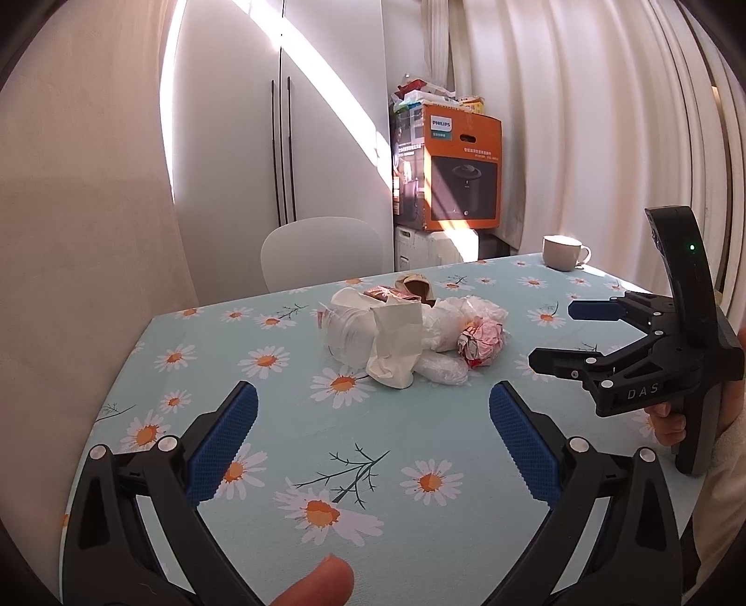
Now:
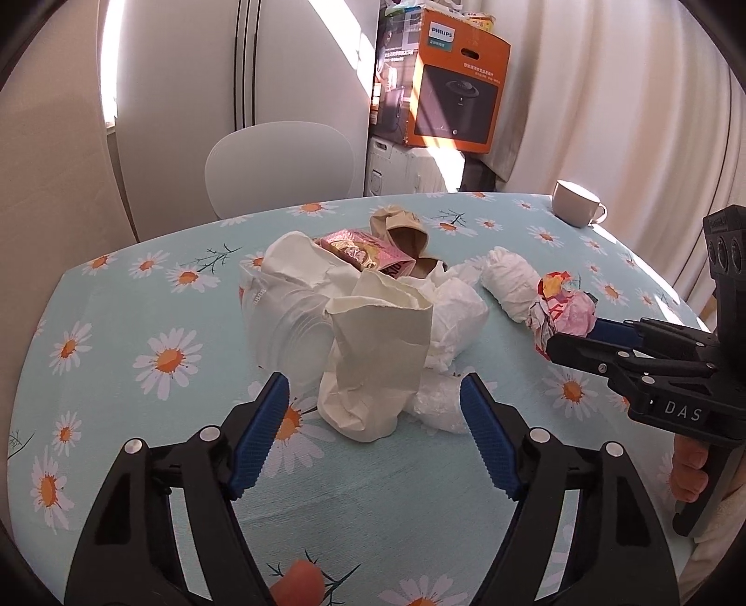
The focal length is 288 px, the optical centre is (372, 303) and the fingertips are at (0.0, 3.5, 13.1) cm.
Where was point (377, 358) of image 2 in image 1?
[397, 337]
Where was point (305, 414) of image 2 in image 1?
[359, 379]
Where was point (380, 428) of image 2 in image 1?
[402, 379]
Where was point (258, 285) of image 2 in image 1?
[329, 312]
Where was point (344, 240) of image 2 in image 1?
[377, 291]
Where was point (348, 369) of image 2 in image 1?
[383, 342]
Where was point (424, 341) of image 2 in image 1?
[420, 323]
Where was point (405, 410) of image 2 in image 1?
[417, 371]
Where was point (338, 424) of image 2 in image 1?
[378, 376]
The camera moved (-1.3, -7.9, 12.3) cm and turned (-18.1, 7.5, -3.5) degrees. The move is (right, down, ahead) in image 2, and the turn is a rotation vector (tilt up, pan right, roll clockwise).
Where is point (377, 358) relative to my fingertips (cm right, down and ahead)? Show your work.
Same point in image 1: (397, 337)
Lens distortion: small
Without the rotation = (397, 337) rotated by (18.1, -7.5, 3.5) degrees = (360, 245)
Shift in y = 245 - 358 = -113 px
Pixels from centre = 245 - 303 = -58 px
Depth = (focal length * move down - pixels from centre * move ahead) / shift = (288 * (-7.9) - (-58) * 12.3) / (-113) = (-2275.2 - (-713.4)) / (-113) = -1561.8 / (-113) = 13.8 cm
Right of the camera = (x - centre x) * depth / focal length = (377 - 372) * 13.8 / 288 = 0.2 cm
Down from the camera = (y - centre y) * depth / focal length = (358 - 303) * 13.8 / 288 = 2.6 cm
From the fingertips = (right, down, depth) - fingertips = (0.2, 2.6, 13.8) - (0.0, 3.5, 13.1) = (0.2, -0.9, 0.7) cm
Would the fingertips close on that exact spot? maybe
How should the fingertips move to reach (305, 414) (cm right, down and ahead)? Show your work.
Same point in image 1: (359, 379)
Lens distortion: small
Without the rotation = (359, 379) rotated by (18.1, -7.5, 3.5) degrees = (320, 285)
Shift in y = 285 - 414 = -129 px
Pixels from centre = 285 - 303 = -18 px
Depth = (focal length * move down - pixels from centre * move ahead) / shift = (288 * (-7.9) - (-18) * 12.3) / (-129) = (-2275.2 - (-221.4)) / (-129) = -2053.8 / (-129) = 15.9 cm
Right of the camera ≈ -4.0 cm
Down from the camera ≈ 6.6 cm
From the fingertips = (right, down, depth) - fingertips = (-4.0, 6.6, 15.9) - (0.0, 3.5, 13.1) = (-4.0, 3.1, 2.8) cm
Would the fingertips close on that exact spot? no
